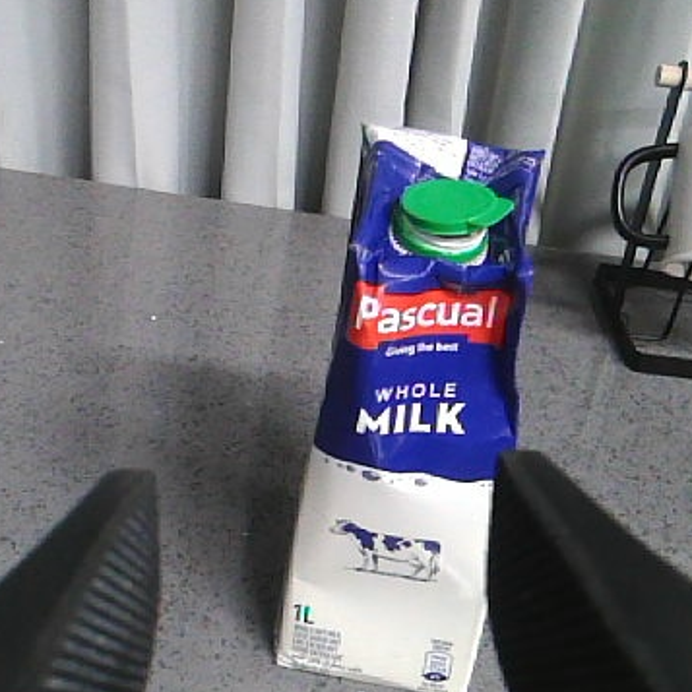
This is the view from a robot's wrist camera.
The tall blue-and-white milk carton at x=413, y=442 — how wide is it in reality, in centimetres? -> 6.4 cm.
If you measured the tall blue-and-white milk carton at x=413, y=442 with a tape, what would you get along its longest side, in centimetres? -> 20.5 cm.
